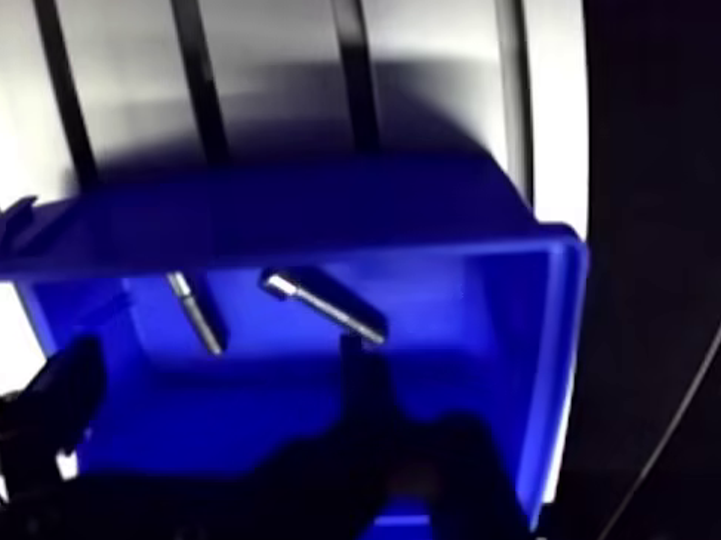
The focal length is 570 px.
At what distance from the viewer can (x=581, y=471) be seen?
1.535 meters

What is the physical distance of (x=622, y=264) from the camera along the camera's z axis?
3.947 feet

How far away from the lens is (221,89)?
17.3 centimetres

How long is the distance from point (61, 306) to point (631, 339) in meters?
1.391

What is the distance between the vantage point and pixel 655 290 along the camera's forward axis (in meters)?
1.244

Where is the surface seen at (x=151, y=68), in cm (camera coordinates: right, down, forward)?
(-6.7, -6.7, 16.9)

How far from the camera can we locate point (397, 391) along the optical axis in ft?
0.693

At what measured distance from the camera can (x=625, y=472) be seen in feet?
5.102

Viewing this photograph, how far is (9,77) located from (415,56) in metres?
0.143

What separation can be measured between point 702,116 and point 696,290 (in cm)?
45.0

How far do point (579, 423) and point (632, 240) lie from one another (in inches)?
21.81

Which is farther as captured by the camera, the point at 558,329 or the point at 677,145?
the point at 677,145

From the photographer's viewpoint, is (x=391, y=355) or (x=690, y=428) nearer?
(x=391, y=355)

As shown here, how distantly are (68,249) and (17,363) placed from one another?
131 mm

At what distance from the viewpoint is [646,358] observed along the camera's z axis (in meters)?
1.342

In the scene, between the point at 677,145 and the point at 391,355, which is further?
the point at 677,145

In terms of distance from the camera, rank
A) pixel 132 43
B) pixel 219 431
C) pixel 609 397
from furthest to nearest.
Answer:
pixel 609 397
pixel 219 431
pixel 132 43

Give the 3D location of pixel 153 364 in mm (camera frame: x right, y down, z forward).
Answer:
(-84, 39, 219)

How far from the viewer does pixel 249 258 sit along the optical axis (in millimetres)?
122

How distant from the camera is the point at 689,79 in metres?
0.996

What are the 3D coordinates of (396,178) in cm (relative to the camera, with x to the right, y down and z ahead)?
(1.0, -2.6, 15.9)

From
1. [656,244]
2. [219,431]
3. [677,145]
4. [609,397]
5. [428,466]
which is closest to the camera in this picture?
[428,466]

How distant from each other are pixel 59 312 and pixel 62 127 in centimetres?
6.6
